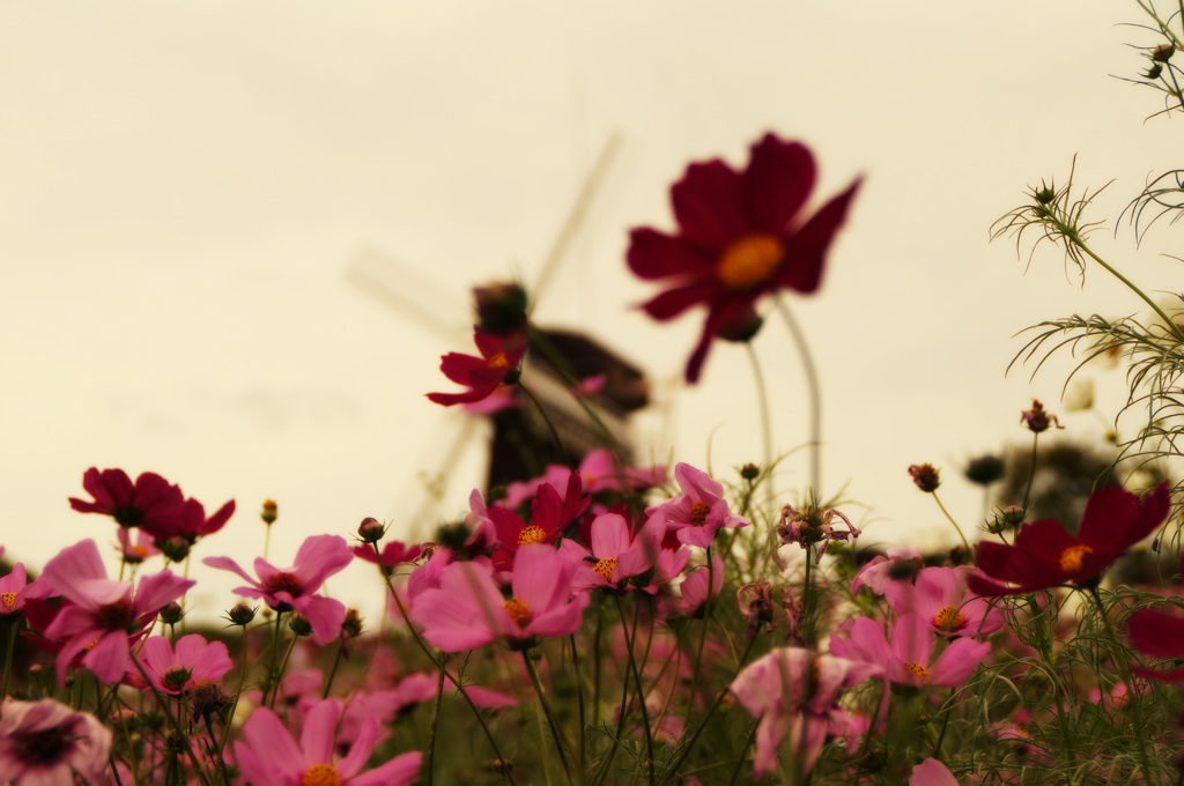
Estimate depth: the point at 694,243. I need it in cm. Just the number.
43.5

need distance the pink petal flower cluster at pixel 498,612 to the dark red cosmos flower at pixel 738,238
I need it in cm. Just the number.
17.2

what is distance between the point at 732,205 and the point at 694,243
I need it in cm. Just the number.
1.8

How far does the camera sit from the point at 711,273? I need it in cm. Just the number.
43.1

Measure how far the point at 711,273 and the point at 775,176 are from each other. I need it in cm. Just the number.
3.9

